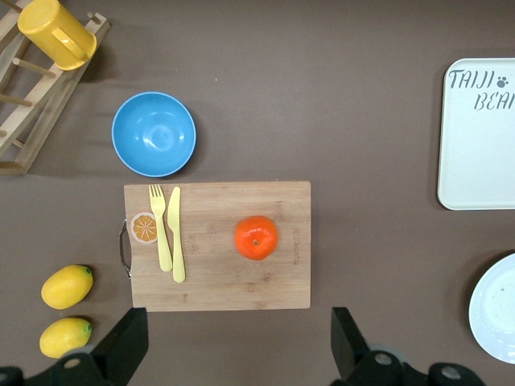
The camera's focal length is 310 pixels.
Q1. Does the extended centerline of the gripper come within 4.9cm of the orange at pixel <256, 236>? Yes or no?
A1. yes

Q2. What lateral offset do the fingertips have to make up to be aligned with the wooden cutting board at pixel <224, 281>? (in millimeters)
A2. Estimate: 56mm left.

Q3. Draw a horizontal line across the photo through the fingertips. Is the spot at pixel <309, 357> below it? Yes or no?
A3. Yes.

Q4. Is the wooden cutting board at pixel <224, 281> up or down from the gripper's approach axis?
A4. Go down.

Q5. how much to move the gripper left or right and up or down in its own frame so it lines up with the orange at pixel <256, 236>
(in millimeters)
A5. You'd move 4mm right and 32mm down.

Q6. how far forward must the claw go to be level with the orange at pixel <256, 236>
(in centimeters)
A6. Roughly 33.3cm.

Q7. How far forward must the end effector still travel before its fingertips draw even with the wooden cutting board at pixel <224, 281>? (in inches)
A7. I'd say 15.6in.

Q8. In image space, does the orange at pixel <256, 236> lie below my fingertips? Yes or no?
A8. No.

